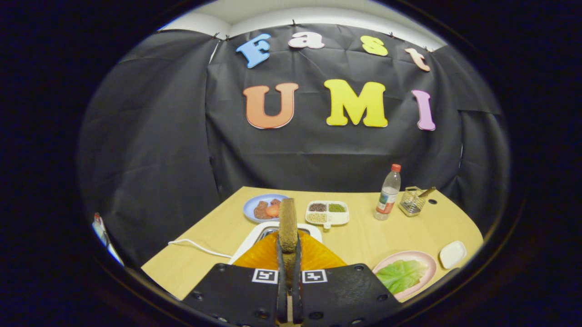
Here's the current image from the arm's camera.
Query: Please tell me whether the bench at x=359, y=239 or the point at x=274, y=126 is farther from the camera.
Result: point at x=274, y=126
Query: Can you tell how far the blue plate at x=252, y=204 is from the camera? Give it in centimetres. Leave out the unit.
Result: 58.9
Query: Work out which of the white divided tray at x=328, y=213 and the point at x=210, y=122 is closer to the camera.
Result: white divided tray at x=328, y=213
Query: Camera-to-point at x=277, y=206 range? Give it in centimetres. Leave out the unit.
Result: 56.5
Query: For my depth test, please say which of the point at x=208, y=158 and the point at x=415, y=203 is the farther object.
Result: point at x=208, y=158
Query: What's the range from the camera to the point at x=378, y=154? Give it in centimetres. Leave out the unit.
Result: 74.6
